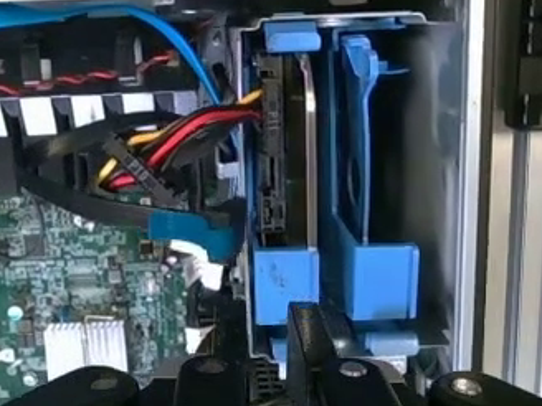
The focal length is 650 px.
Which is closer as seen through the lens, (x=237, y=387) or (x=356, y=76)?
(x=237, y=387)

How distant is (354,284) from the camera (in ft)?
0.743

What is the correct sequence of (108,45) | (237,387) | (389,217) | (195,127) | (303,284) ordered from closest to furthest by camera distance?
(237,387) < (195,127) < (303,284) < (108,45) < (389,217)

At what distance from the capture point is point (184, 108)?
261 millimetres

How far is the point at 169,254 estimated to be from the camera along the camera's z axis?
1.187 ft

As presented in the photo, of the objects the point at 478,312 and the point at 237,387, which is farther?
the point at 478,312

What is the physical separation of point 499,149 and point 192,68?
0.707ft

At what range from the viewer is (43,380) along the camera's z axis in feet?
1.234

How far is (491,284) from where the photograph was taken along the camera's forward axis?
413 millimetres

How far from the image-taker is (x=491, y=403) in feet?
0.343

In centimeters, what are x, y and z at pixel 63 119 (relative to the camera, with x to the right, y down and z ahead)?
(-8.5, -3.4, 26.0)

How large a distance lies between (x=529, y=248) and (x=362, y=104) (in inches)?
8.76

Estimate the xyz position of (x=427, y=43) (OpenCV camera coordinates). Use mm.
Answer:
(56, -58, 236)

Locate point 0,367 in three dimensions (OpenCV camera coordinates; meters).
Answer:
(-0.155, 0.094, 0.371)

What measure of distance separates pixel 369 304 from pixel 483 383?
0.387 ft

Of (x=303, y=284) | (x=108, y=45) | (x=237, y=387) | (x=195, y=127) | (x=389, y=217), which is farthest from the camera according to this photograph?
(x=389, y=217)

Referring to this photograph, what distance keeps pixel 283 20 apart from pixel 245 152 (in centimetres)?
4.6

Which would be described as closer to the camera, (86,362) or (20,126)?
(20,126)

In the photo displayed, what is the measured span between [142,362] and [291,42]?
24.5 centimetres

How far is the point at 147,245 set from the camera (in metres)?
0.358

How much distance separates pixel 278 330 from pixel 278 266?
2.5 cm

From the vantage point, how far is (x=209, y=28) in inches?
9.76

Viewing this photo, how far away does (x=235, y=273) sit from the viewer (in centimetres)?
28.6
